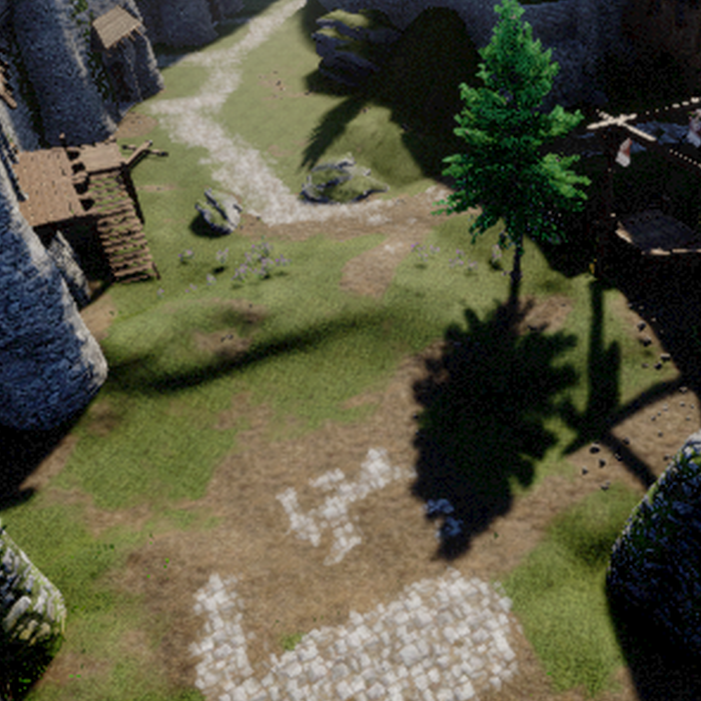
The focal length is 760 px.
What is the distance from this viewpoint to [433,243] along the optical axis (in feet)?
113

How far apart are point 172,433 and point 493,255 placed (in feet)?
48.4

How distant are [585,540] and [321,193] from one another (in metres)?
24.9

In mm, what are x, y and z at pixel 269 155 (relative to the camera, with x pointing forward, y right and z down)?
(45285, -4217, -11254)

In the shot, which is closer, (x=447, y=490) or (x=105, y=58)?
(x=447, y=490)

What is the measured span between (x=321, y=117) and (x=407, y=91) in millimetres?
5779

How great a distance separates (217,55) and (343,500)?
1865 inches

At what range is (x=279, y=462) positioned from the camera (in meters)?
25.3

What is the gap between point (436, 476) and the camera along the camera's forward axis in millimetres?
23649

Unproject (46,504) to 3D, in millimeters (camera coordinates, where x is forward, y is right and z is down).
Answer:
(24860, -8621, 4528)

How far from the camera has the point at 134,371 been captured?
94.3 ft

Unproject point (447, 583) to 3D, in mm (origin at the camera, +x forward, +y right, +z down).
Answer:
(20034, 2689, 6119)

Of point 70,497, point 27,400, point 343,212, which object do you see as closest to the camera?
point 70,497

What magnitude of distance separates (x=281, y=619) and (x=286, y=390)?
9.89 m

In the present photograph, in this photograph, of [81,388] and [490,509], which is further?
[81,388]

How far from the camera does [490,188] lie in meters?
28.1

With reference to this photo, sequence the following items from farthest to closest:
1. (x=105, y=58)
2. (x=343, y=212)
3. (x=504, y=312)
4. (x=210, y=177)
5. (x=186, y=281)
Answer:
(x=105, y=58) → (x=210, y=177) → (x=343, y=212) → (x=186, y=281) → (x=504, y=312)

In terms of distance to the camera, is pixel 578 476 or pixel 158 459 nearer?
pixel 578 476

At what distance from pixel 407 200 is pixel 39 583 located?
25220 mm

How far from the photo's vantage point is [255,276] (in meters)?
33.0

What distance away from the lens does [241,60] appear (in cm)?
5981

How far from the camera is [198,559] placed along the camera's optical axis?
2197cm

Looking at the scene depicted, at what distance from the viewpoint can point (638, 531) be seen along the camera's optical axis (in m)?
17.5
